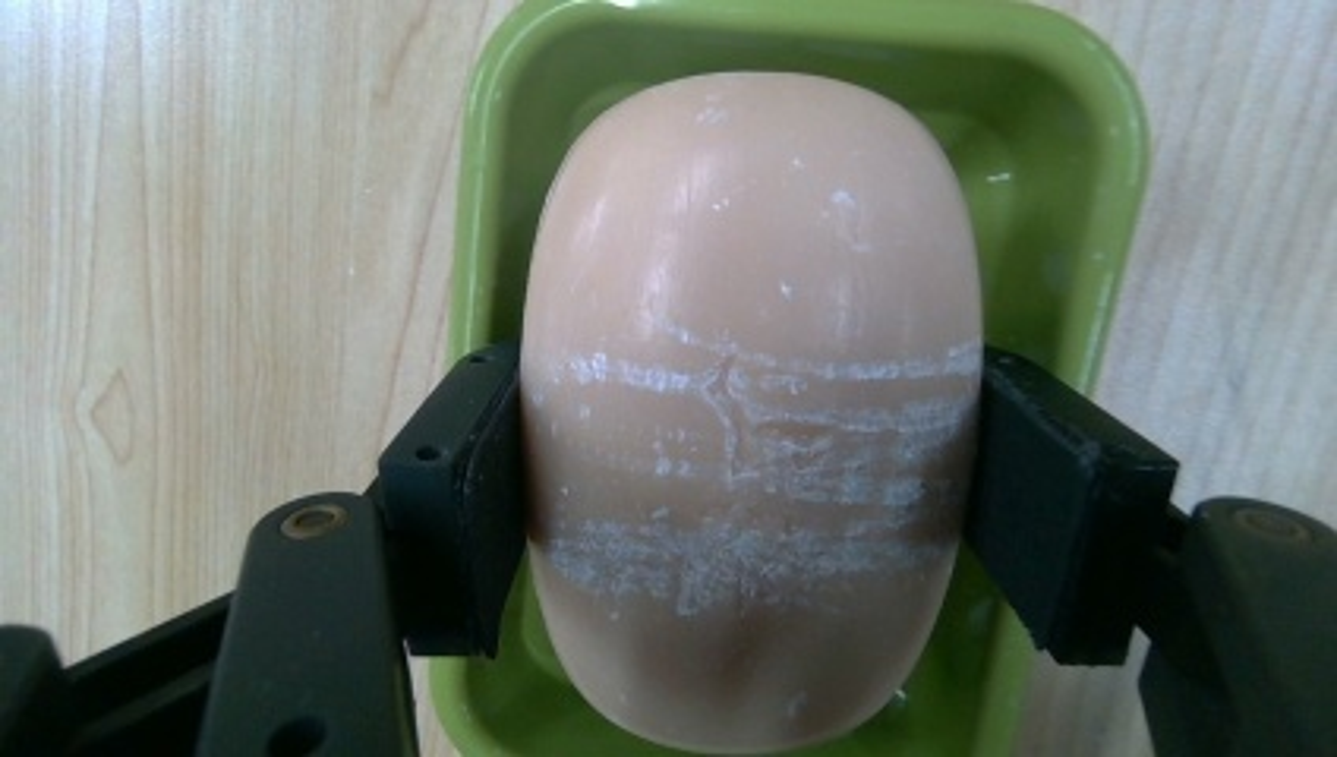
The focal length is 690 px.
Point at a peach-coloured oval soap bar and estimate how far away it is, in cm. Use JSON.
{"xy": [752, 411], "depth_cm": 6.8}
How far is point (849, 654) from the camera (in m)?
0.076
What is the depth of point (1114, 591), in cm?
6.9
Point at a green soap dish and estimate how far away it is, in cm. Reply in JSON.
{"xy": [1070, 171], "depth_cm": 9.1}
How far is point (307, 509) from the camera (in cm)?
7.0
